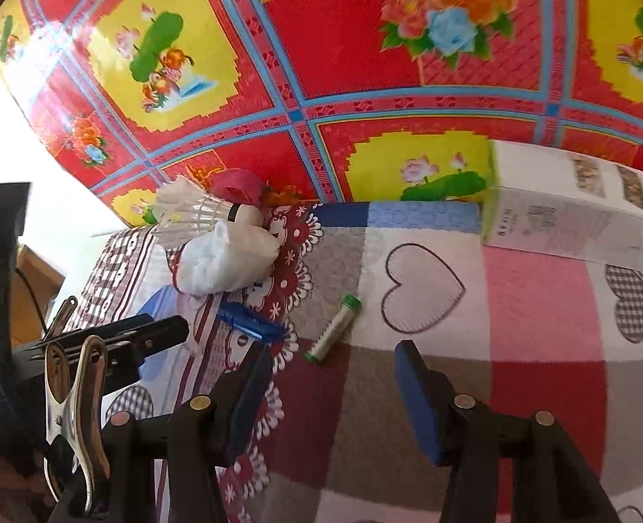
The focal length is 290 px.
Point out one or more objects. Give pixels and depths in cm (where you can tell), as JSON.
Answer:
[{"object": "box", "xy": [585, 222]}, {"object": "blue scrap", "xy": [251, 324], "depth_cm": 16.5}, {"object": "patterned cloth", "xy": [543, 315], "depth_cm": 11.7}, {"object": "green tube", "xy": [333, 329], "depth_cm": 15.0}]

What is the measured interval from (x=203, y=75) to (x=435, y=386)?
0.192 m

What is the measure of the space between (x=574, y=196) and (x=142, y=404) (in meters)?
0.302

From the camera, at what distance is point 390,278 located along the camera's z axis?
161 mm

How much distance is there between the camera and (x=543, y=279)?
0.126m

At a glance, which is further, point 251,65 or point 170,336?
point 170,336

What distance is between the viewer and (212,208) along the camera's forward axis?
19.7 cm

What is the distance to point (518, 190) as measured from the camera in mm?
107

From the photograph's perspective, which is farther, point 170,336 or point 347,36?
point 170,336

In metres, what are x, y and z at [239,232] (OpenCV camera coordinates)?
(-0.049, -0.018, 0.168)

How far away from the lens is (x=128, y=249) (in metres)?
0.282

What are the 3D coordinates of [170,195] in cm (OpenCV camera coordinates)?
(-11.5, -5.1, 19.2)

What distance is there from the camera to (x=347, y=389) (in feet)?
0.439

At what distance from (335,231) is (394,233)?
4.0 centimetres

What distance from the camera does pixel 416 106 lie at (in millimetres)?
130

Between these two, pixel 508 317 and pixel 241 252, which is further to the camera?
pixel 241 252

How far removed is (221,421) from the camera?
70 millimetres

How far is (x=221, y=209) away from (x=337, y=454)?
0.573ft
